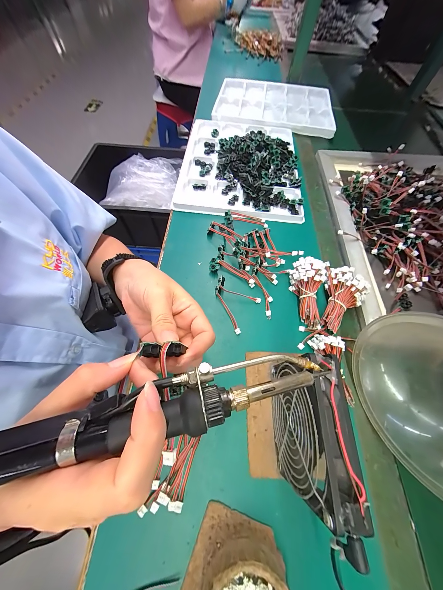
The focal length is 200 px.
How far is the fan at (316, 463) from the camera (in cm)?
20.3
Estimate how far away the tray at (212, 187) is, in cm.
48.4
